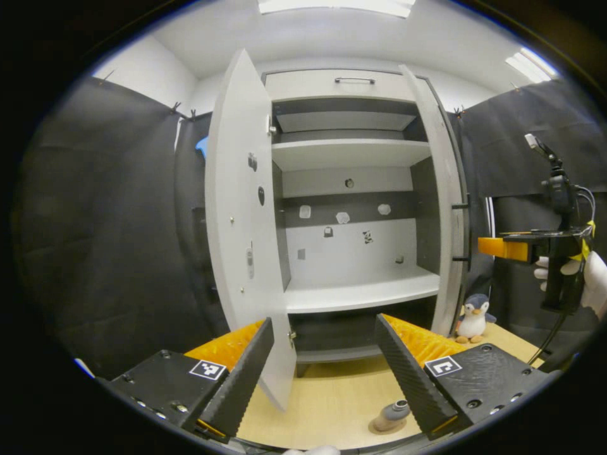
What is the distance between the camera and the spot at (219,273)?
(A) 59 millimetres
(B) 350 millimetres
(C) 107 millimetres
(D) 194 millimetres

D

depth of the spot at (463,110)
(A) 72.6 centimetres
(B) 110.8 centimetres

A

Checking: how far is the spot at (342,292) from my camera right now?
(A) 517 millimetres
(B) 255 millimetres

A

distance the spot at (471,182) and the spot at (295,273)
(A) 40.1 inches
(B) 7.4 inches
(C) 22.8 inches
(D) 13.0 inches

A

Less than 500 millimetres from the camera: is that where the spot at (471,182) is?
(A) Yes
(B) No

B

